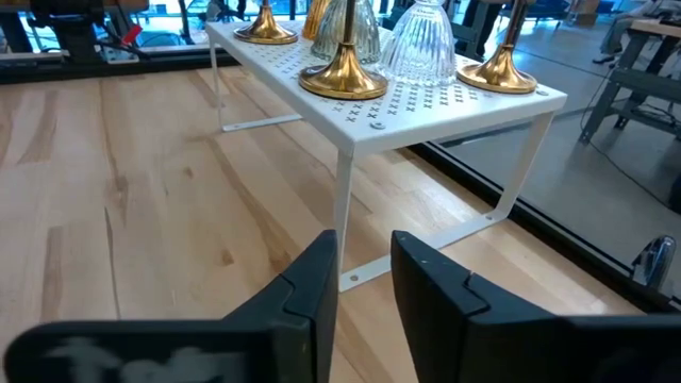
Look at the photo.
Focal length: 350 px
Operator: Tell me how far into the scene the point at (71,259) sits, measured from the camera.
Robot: 278 millimeters
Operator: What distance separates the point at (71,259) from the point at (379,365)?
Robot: 256 millimeters
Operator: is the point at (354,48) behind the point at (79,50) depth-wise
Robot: No
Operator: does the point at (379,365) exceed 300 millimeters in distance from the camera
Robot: No
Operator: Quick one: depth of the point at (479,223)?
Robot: 358 millimeters
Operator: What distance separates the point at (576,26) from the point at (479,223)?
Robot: 6540 millimeters
